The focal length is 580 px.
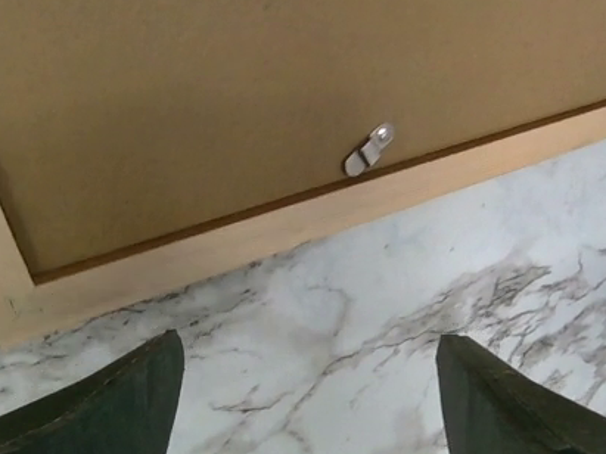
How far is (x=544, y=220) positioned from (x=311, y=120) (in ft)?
0.493

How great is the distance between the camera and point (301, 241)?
19.3 cm

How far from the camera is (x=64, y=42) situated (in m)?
0.151

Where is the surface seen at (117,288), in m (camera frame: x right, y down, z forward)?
(-0.053, 0.018, 0.169)

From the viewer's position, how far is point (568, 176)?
10.85 inches

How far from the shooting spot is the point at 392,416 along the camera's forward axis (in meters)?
0.276

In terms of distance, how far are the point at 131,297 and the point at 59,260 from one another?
0.072 feet

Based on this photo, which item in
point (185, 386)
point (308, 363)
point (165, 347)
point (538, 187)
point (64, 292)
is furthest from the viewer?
point (538, 187)

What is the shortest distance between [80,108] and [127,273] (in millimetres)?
47

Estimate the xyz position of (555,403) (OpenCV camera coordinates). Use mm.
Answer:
(42, 29, 92)

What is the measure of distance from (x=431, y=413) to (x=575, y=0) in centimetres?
19.9

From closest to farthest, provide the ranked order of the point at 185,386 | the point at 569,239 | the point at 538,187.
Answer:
the point at 185,386 < the point at 538,187 < the point at 569,239

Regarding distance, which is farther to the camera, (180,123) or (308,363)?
(308,363)

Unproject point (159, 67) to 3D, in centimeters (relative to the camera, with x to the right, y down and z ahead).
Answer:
(-3.8, -4.3, 16.3)

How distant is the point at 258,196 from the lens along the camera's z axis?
0.619 ft

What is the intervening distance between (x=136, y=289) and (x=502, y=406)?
0.114m

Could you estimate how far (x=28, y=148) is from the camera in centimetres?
15.4

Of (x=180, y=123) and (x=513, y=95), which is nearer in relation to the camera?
(x=180, y=123)

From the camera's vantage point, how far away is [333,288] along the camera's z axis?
0.760 ft

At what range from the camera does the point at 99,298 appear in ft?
0.548

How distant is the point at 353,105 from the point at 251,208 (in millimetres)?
48

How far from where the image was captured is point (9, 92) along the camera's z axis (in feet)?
0.487

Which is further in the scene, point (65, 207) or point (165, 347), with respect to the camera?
point (65, 207)
